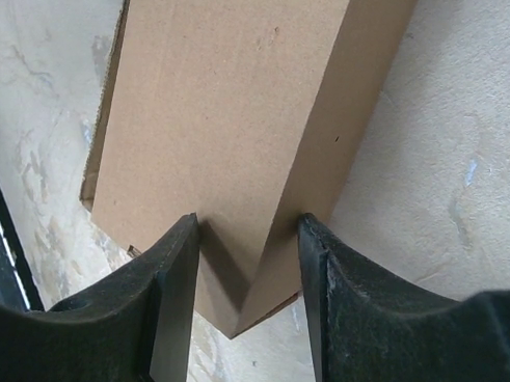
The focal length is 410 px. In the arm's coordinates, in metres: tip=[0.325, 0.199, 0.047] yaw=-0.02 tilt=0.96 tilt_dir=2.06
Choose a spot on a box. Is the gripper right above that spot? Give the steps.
Box: at (264, 27)
Where the gripper would land: (253, 221)
Offset right in the image ≈ 0.014 m
Offset up in the image ≈ 0.063 m
Image right, in the arm's axes = (cos(yaw), sin(yaw)) = (cos(-0.02), sin(-0.02)) = (1.000, -0.020)
Image up, in the arm's axes = (-sin(yaw), cos(yaw)) = (0.020, 1.000)
Move = offset right × image right + offset up × image up = 0.014 × (1.000, -0.020) + 0.063 × (0.020, 1.000) = (0.015, 0.063) m
New position = tip + move = (0.325, 0.199) + (0.015, 0.063) = (0.340, 0.262) m
Length of the move = √(0.015² + 0.063²) = 0.065 m
Lined up (within 0.02 m)? 0.065 ≥ 0.02, so no
